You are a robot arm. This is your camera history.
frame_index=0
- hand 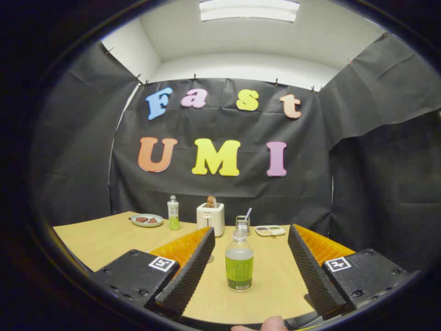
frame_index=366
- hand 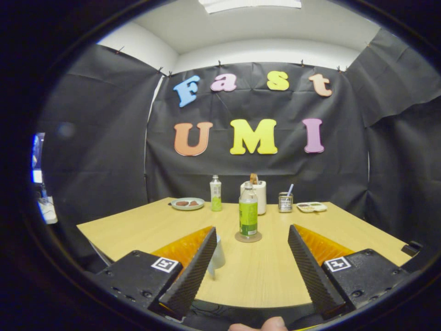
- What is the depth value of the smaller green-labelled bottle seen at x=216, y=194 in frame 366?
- around 78.3 cm
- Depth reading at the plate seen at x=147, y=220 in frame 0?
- around 74.7 cm
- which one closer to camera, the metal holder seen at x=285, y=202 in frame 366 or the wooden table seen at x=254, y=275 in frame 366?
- the wooden table
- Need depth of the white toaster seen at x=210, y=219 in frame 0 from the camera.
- around 64.4 cm
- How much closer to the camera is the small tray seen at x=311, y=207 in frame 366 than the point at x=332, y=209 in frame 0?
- 13.3 cm
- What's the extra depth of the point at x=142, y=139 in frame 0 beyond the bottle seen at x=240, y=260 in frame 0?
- around 87.1 cm
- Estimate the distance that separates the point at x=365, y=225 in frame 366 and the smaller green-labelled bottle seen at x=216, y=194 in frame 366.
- around 75.0 cm
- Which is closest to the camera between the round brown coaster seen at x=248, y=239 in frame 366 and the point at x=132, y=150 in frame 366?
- the round brown coaster seen at x=248, y=239 in frame 366
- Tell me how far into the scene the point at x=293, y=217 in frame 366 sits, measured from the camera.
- around 59.0 cm
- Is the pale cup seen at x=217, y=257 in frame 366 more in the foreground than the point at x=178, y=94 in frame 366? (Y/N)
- Y
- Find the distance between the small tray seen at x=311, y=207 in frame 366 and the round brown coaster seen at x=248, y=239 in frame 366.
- around 43.6 cm
